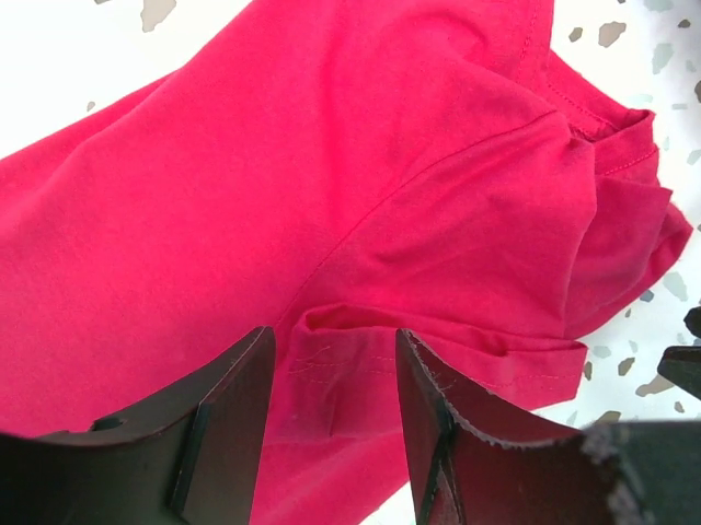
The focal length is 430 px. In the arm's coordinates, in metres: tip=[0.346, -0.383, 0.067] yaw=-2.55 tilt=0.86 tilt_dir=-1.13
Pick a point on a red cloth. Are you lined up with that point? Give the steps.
Red cloth: at (362, 170)
Going straight down, the gripper lands at: (328, 330)
Gap right in the picture ≈ 0.017 m
Gap up in the picture ≈ 0.066 m
Picture right, in the arm's axes = (cos(yaw), sin(yaw)) = (cos(-2.55), sin(-2.55)) = (-0.830, -0.558)
Picture up, in the arm's axes = (-sin(yaw), cos(yaw)) = (0.558, -0.830)
Move = gap right × picture right + gap up × picture up = 0.017 × (-0.830, -0.558) + 0.066 × (0.558, -0.830) = (0.023, -0.064) m
Target = tip + move = (0.346, -0.383) + (0.023, -0.064) = (0.369, -0.447) m
Length of the move = √(0.023² + (-0.064)²) = 0.068 m
Lined up (within 0.02 m)? 0.068 ≥ 0.02, so no
